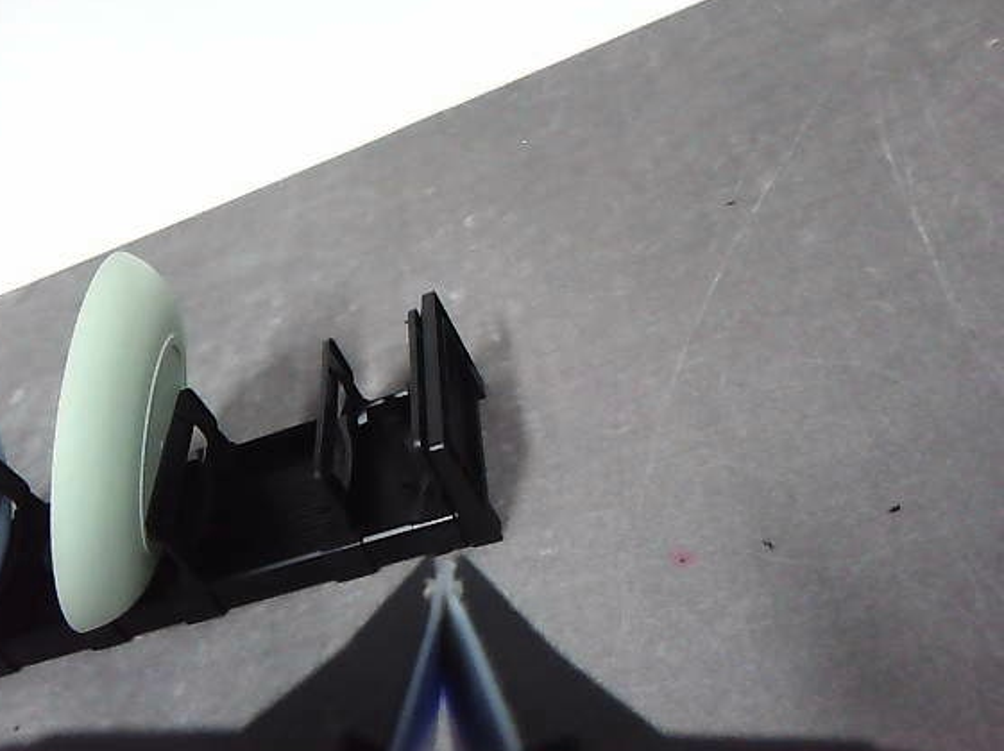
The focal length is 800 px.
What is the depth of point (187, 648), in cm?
44.9
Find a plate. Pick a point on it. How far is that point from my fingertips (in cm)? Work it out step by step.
Where the fingertips would meet: pixel (444, 576), depth ≈ 13.4 cm
Plate: pixel (122, 379), depth ≈ 35.8 cm
Ahead = object depth - fingertip depth = 35.8 - 13.4 = 22.4 cm
Right of the fingertips ≈ -14.3 cm
Down from the fingertips ≈ -4.4 cm
Straight-line distance = sqrt(ahead^2 + right^2 + down^2) = sqrt(22.4^2 + (-14.3)^2 + (-4.4)^2) = 26.9 cm
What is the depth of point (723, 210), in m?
0.513
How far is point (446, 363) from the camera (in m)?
0.425
